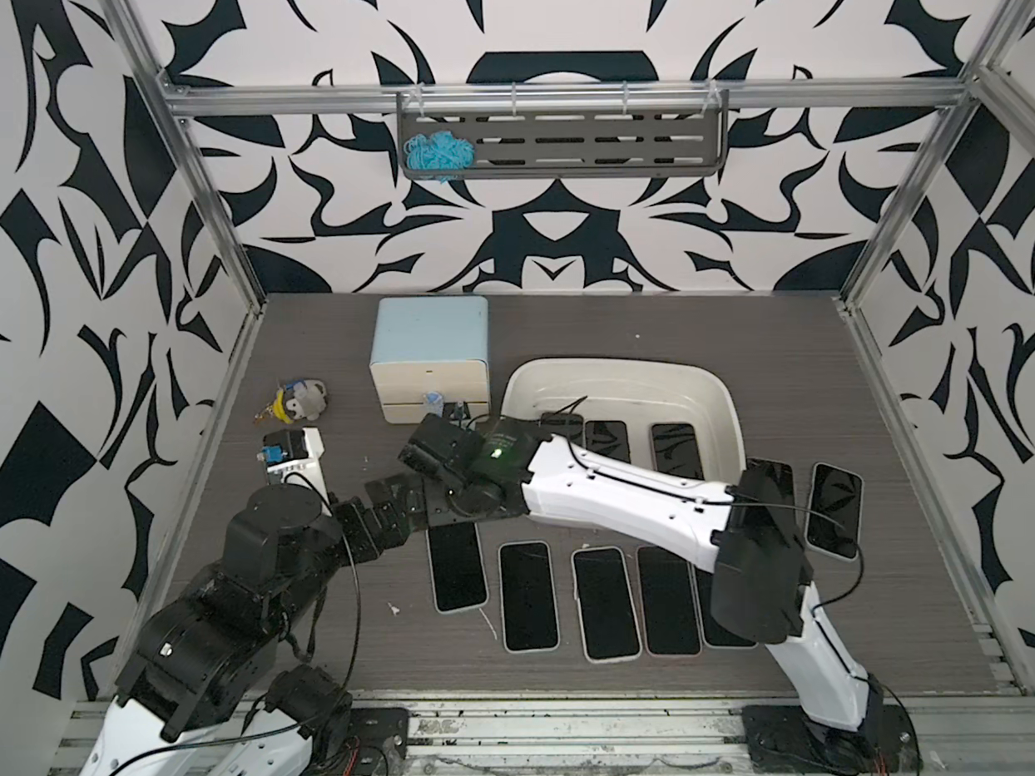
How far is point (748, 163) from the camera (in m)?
1.05
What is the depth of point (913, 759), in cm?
73.2
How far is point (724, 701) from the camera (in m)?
0.79
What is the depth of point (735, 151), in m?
1.03
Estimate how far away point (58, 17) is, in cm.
76.8
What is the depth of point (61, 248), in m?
0.77
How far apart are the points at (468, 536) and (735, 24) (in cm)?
81.2
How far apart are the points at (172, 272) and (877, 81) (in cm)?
111.9
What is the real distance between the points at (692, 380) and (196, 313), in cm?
83.9
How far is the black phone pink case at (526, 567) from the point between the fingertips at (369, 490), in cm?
29.5
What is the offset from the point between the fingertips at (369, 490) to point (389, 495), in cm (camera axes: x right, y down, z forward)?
4.2, -1.4, -9.3
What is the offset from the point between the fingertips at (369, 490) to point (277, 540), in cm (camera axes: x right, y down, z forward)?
-1.4, -1.0, -22.8
